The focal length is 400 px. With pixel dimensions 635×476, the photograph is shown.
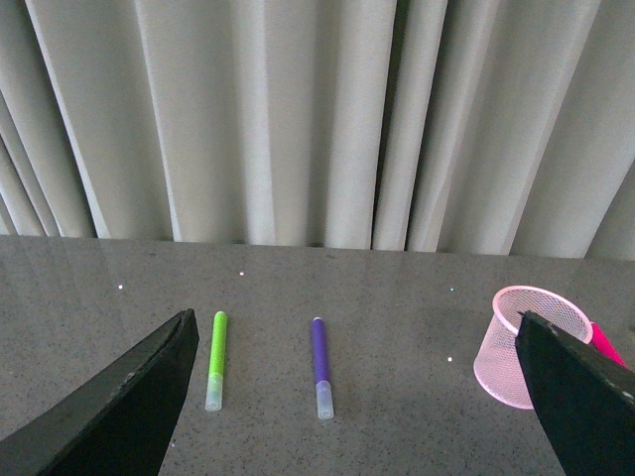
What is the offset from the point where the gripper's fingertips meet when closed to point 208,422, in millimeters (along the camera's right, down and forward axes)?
(-113, 151, 278)

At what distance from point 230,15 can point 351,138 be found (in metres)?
0.223

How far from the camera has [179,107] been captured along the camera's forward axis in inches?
21.24

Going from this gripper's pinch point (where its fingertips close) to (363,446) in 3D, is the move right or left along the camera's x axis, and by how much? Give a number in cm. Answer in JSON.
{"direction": "right", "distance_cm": 3.4}

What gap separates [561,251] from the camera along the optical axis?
2.242 ft

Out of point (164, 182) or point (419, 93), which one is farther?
point (164, 182)

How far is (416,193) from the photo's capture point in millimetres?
639

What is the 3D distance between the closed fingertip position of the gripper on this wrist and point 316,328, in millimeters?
394

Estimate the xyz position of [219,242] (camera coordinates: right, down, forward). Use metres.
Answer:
(-0.170, -0.002, 0.691)

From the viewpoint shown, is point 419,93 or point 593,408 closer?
point 593,408

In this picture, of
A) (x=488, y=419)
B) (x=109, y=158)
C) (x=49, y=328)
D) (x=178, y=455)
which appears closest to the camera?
(x=178, y=455)

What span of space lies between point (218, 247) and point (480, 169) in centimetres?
44.3

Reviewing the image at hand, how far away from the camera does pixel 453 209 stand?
2.209ft

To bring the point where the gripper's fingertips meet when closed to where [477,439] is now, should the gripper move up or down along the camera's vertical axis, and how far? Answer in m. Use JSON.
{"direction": "down", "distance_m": 0.168}

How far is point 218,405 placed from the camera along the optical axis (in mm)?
392

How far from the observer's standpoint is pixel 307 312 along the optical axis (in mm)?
523

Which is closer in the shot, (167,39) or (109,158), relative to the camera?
(167,39)

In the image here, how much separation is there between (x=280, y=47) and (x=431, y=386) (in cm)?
44.3

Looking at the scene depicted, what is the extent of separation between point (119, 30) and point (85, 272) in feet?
1.110

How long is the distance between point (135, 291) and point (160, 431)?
1.684 feet

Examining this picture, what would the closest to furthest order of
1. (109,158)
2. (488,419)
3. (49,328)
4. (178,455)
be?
(178,455) < (488,419) < (49,328) < (109,158)

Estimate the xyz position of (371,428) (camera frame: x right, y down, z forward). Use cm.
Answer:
(5.3, 18.0, 38.3)

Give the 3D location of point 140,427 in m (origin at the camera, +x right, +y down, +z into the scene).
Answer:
(-0.034, 0.035, 0.074)

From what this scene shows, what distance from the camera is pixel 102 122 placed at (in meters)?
0.557

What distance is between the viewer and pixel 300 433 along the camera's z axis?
1.231ft

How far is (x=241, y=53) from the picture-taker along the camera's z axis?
1.715ft

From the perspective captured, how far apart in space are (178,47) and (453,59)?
0.353m
